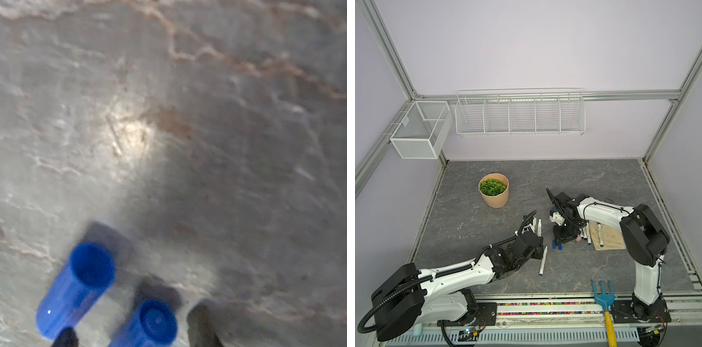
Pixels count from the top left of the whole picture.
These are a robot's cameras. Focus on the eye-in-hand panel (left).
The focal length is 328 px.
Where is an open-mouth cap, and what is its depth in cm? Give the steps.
Location: (74, 289)
Endpoints: (54, 280), (93, 303)
Size in pixels = sqrt((93 - 54)^2 + (303 - 280)^2) = 45 px
Real size: about 1.3 cm
Depth = focal length * real size / size in pixels = 328 * 1.3 / 45 = 9.5 cm
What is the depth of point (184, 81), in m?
0.067
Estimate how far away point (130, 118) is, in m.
0.074
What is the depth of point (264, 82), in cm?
6.2
